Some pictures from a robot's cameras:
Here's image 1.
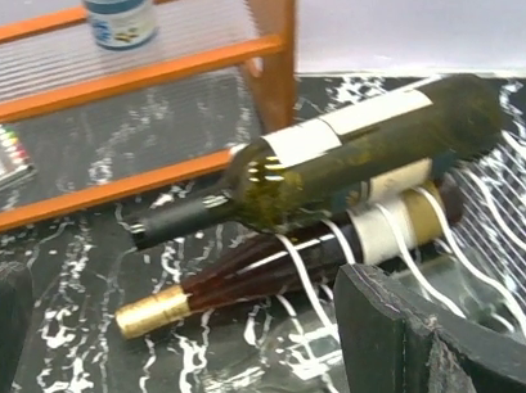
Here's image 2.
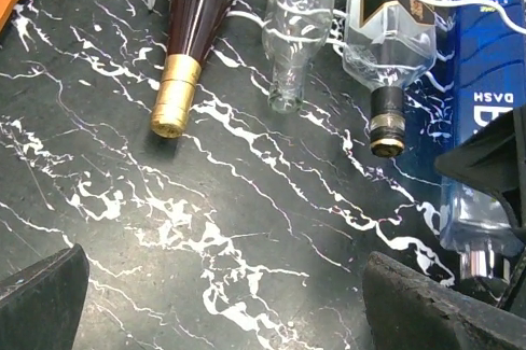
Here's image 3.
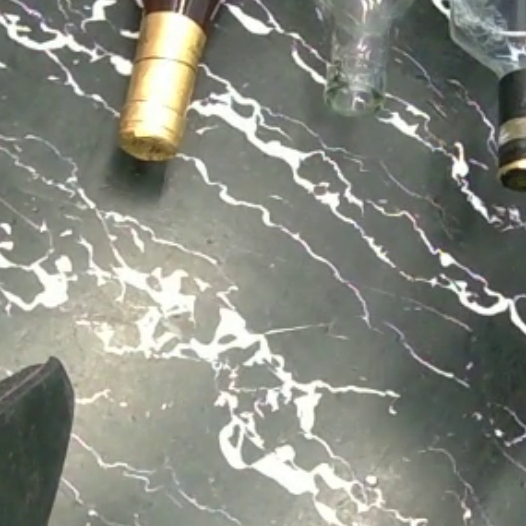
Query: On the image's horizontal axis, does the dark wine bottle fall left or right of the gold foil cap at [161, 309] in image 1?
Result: right
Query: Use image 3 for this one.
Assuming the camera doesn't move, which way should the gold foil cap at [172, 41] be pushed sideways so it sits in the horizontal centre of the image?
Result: right
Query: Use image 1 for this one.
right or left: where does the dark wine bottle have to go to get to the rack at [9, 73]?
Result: left
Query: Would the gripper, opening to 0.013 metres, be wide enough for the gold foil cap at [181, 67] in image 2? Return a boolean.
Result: false
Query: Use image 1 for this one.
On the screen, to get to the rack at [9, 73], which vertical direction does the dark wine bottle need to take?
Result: up
